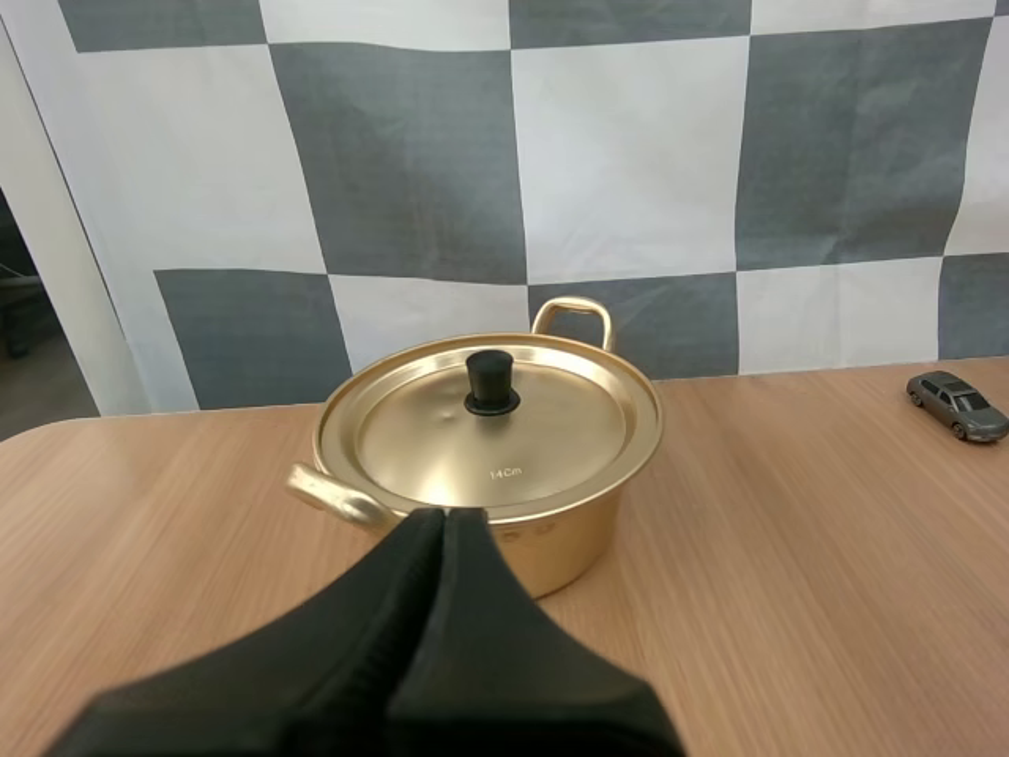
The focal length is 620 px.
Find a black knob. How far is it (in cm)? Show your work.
Pixel: (489, 366)
Edges: (492, 350), (492, 415)
Span in the image = 415 - 350 = 65 px
Real span ~ 3.1 cm
Depth = focal length * real span / span in the image = 620 * 3.1 / 65 = 29.6 cm
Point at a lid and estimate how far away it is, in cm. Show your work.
Pixel: (521, 426)
Edges: (316, 433), (660, 423)
Span in the image = sqrt((660 - 316)**2 + (433 - 423)**2) = 344 px
Real span ~ 16.6 cm
Depth = focal length * real span / span in the image = 620 * 16.6 / 344 = 29.9 cm
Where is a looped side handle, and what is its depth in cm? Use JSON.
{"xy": [562, 303], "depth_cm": 37.7}
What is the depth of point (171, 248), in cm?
48.5
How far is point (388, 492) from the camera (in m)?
0.26
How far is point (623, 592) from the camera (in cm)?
28.9
